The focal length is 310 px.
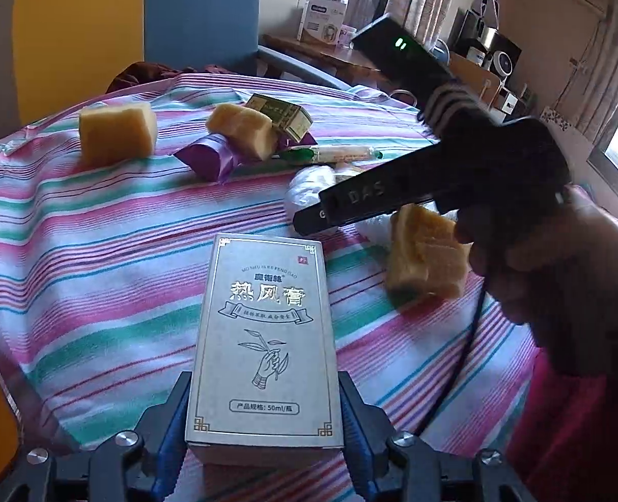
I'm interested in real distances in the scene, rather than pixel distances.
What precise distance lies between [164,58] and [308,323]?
0.924 meters

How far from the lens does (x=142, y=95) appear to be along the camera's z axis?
1.271 ft

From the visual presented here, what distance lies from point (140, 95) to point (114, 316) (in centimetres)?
39.5

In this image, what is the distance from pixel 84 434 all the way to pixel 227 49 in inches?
40.08

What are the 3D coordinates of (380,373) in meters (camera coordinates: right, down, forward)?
(0.044, 0.071, 0.173)

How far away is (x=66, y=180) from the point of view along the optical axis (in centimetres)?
21.9

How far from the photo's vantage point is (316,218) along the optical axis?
20.8cm

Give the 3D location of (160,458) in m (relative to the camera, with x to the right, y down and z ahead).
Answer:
(-0.036, 0.051, 0.059)

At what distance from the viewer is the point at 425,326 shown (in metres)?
0.211

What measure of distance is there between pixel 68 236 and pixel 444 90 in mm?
244

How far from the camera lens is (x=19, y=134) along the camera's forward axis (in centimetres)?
30.3

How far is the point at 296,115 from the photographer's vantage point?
0.283 m

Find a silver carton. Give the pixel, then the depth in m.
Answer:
(265, 327), 0.110 m

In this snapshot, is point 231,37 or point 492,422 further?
point 231,37

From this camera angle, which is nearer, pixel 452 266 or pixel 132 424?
pixel 132 424

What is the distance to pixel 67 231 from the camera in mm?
178

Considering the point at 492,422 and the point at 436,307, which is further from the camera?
the point at 436,307

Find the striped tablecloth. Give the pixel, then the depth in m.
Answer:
(92, 296), 0.152 m

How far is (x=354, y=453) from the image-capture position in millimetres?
75
